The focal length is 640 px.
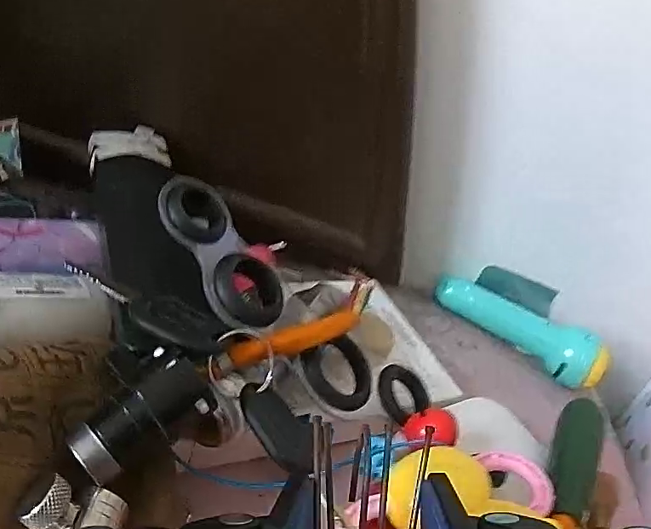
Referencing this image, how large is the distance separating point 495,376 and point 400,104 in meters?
0.153

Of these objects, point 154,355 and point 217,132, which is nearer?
point 154,355

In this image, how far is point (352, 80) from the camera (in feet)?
0.956

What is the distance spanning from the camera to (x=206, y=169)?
319 mm

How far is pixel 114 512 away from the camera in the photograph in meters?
0.158

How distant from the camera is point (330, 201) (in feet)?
1.070

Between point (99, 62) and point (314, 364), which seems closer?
point (314, 364)

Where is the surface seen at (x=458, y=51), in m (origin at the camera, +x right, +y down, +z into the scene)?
(0.066, -0.110, 0.313)

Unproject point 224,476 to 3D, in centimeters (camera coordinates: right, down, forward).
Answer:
(-3.6, 7.3, 21.4)

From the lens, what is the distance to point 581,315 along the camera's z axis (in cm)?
39.2

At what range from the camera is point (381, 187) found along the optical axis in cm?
32.1

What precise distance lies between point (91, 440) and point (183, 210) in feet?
0.287

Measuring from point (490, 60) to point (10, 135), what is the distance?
234 millimetres

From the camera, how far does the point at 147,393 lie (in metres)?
0.175

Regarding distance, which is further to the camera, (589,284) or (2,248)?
(589,284)

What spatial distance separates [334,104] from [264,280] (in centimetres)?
11.0

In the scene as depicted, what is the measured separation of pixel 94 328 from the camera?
0.679 ft

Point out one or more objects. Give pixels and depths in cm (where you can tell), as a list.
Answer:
- teal flashlight (531, 326): 35.6 cm
- yellow toy (464, 470)
